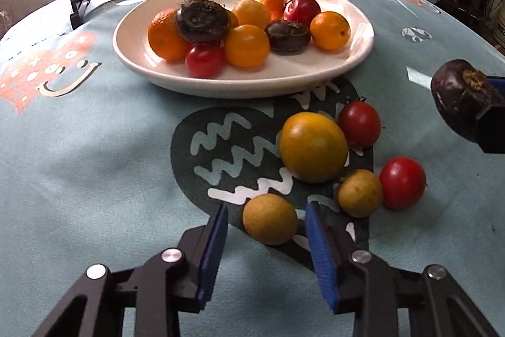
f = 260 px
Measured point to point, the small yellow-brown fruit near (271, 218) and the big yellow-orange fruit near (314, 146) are 4 cm apart.
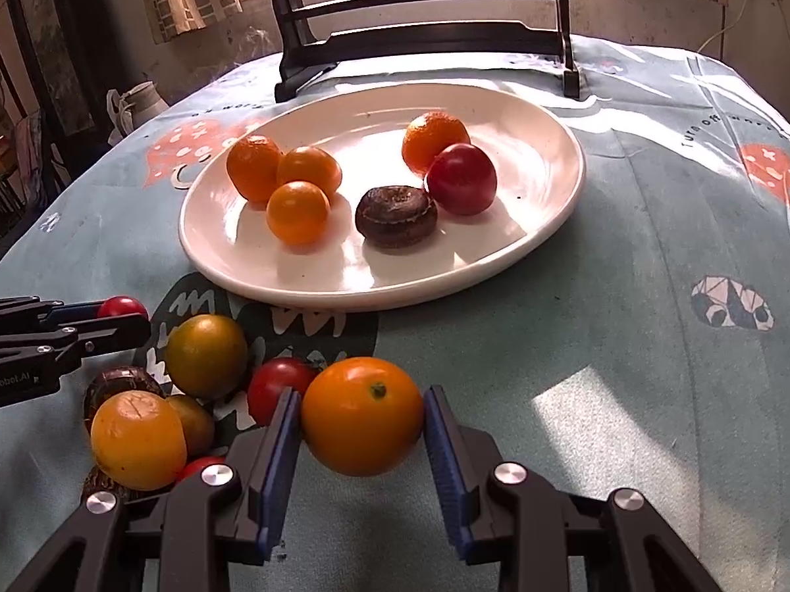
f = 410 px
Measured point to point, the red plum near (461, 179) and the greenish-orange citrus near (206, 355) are 15 cm apart.
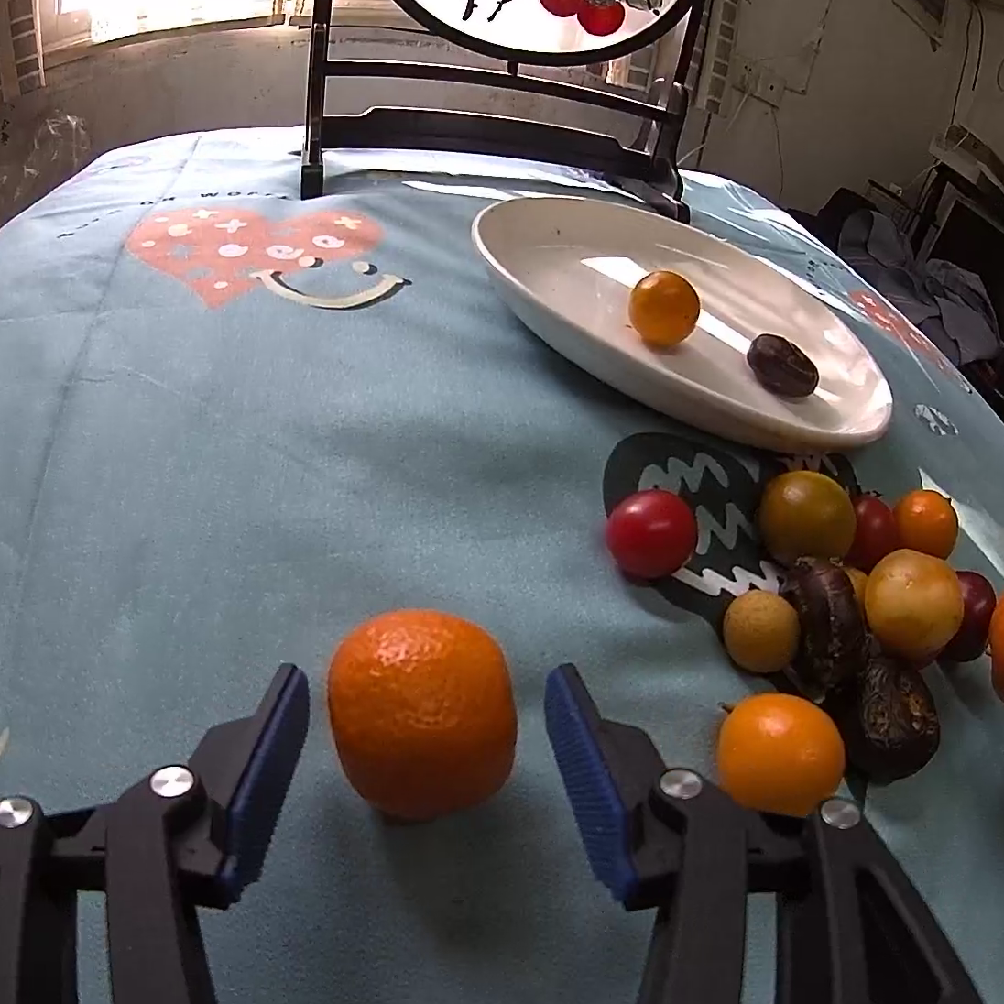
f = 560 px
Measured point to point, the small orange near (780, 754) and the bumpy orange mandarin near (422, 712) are 9 cm apart.
